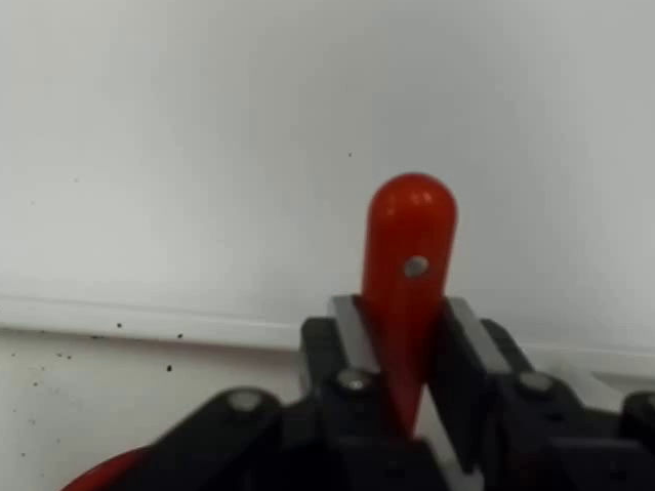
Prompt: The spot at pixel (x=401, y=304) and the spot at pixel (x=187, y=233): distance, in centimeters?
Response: 18 cm

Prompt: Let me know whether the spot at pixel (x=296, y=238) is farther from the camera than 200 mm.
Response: yep

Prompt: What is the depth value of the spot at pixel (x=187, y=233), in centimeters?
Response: 33 cm

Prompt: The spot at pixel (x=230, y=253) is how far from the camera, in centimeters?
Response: 33 cm

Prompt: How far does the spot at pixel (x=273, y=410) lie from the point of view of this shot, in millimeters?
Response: 120 mm

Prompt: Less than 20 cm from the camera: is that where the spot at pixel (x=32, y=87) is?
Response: nope

